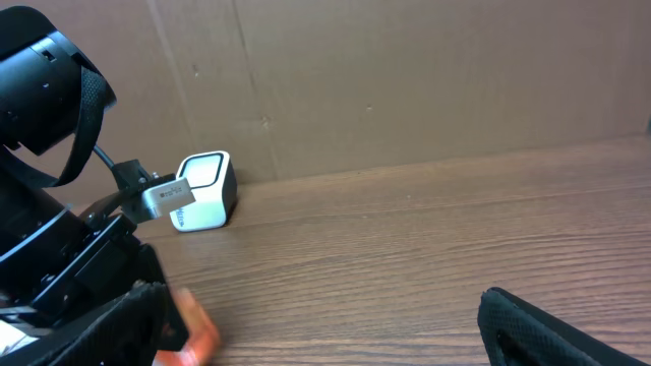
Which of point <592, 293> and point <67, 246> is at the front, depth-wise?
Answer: I'd say point <67, 246>.
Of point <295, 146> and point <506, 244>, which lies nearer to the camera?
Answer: Point <506, 244> is closest.
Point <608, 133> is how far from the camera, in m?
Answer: The depth is 0.58 metres.
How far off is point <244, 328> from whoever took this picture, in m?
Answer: 0.33 metres from the camera.
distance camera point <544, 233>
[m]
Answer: That's 0.38 metres.
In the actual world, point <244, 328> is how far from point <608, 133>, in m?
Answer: approx 0.68 metres
